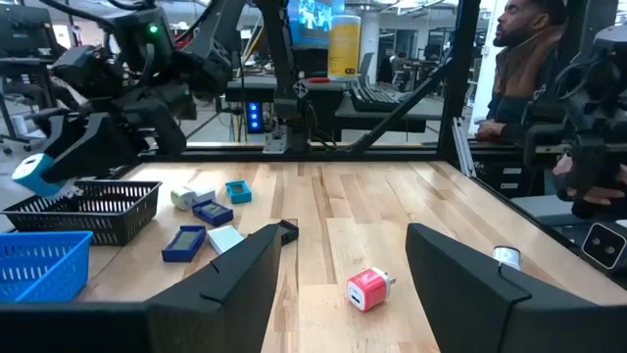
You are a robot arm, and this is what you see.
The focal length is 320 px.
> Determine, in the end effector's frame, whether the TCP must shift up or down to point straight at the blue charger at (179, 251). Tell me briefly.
Move down.
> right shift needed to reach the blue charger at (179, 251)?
Nope
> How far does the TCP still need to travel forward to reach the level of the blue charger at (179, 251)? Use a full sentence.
Counting only the direction the gripper points, the blue charger at (179, 251) is ahead of the jaw tips by 234 millimetres.
